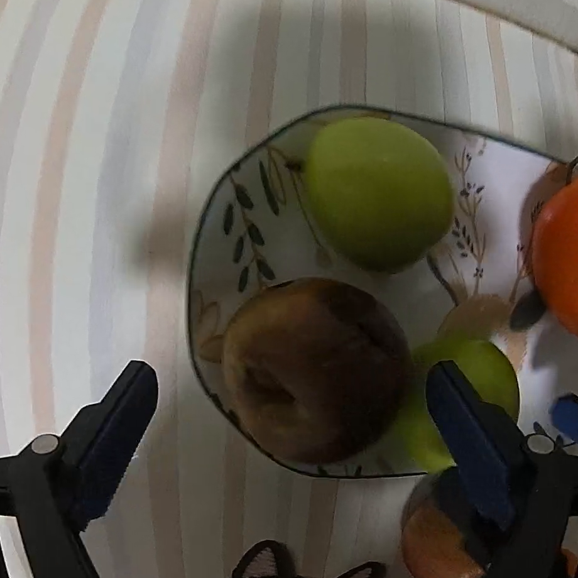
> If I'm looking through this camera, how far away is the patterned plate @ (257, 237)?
155 mm
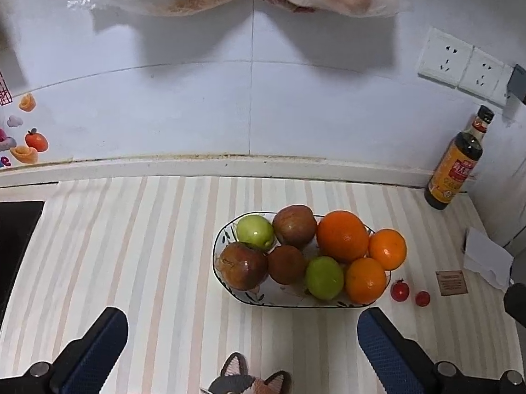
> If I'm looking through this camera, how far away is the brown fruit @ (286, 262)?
369 mm
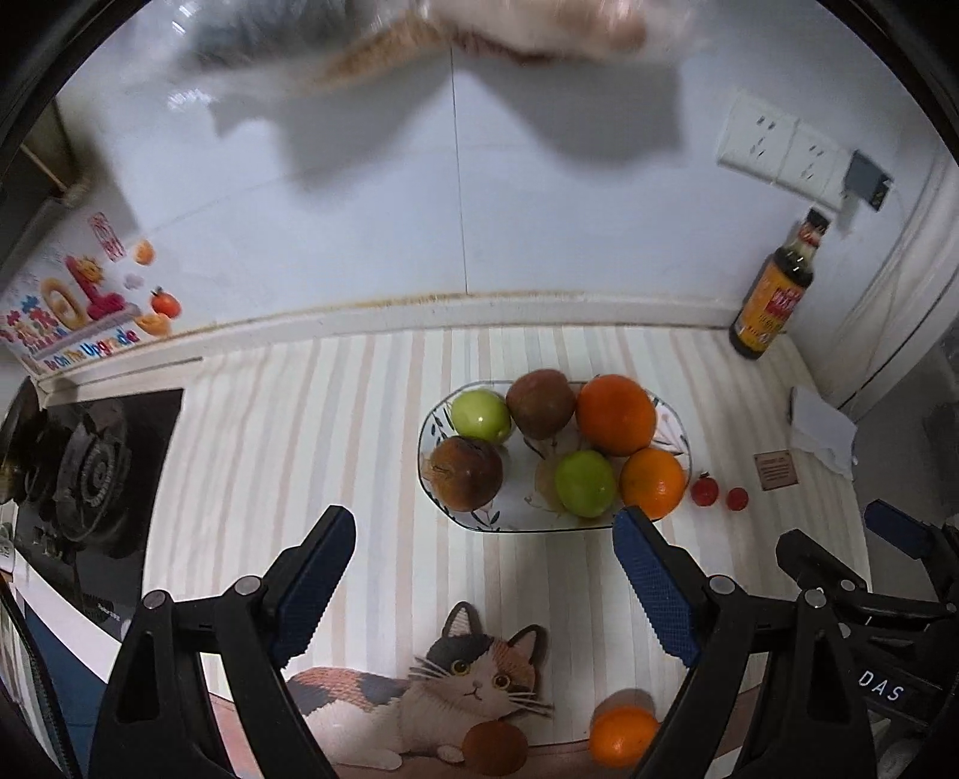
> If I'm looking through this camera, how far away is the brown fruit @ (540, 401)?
325 mm
